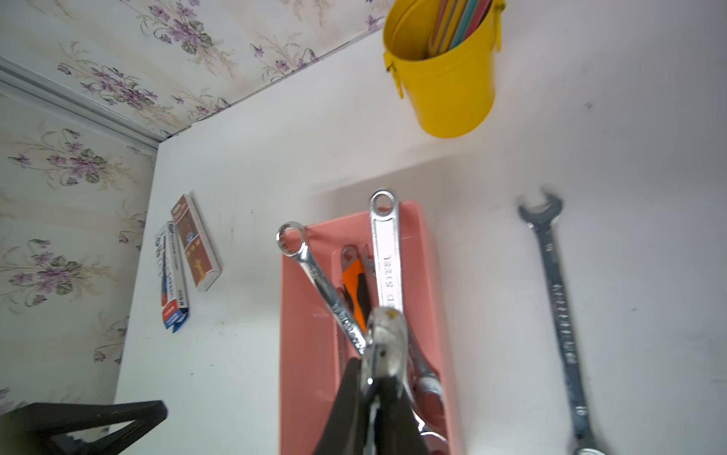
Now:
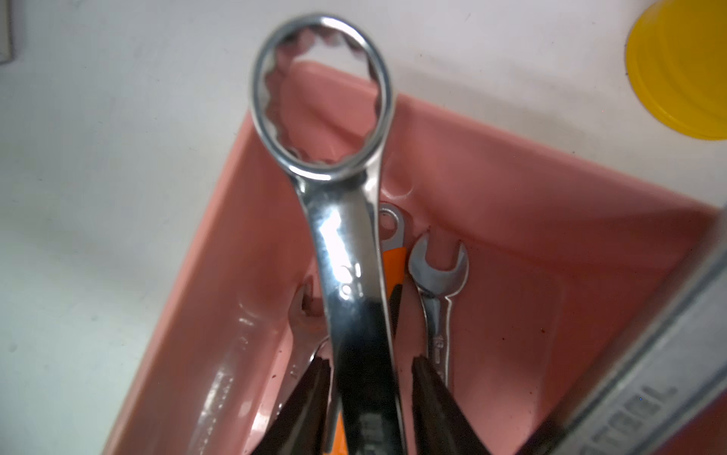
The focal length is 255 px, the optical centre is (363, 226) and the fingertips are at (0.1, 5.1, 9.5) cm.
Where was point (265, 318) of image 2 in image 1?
[324, 313]
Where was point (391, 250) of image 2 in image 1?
[350, 264]
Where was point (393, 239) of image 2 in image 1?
[353, 258]
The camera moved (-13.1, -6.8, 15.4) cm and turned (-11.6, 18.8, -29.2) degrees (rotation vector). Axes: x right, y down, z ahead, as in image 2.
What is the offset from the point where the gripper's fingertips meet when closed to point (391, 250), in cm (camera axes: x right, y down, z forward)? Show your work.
Match in image 1: (350, 264)
Lens distortion: small
With the camera's turn undone = (350, 264) rotated by (11.6, -18.8, 29.2) degrees = (260, 181)
Shift in x = 260 − 391 = -131 px
Pixels from centre = 260 − 363 = -103 px
Depth = (focal length × move right − pixels from centre × move ahead) / shift = (255 × (-13.1) − (-103) × 15.4) / (-131) = (-3340.5 − (-1586.2)) / (-131) = -1754.3 / (-131) = 13.4 cm
Right of the camera = (x − centre x) × depth / focal length = (391 − 363) × 13.4 / 255 = 1.5 cm
Down from the camera = (y − centre y) × depth / focal length = (250 − 226) × 13.4 / 255 = 1.3 cm
From the fingertips = (right, down, depth) − fingertips = (1.5, 1.3, 13.4) − (0.1, 5.1, 9.5) = (1.4, -3.8, 3.9) cm
Would the fingertips close on that exact spot? no
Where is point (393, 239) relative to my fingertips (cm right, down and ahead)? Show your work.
Match in image 1: (353, 258)
Lens distortion: small
With the camera's turn undone = (353, 258) rotated by (11.6, -18.8, 29.2) degrees = (266, 177)
Shift in x = 266 − 393 = -127 px
Pixels from centre = 266 − 363 = -97 px
Depth = (focal length × move right − pixels from centre × move ahead) / shift = (255 × (-13.1) − (-97) × 15.4) / (-127) = (-3340.5 − (-1493.8)) / (-127) = -1846.7 / (-127) = 14.5 cm
Right of the camera = (x − centre x) × depth / focal length = (393 − 363) × 14.5 / 255 = 1.7 cm
Down from the camera = (y − centre y) × depth / focal length = (239 − 226) × 14.5 / 255 = 0.7 cm
From the fingertips = (right, down, depth) − fingertips = (1.7, 0.7, 14.5) − (0.1, 5.1, 9.5) = (1.6, -4.4, 5.0) cm
Would the fingertips close on that exact spot? no
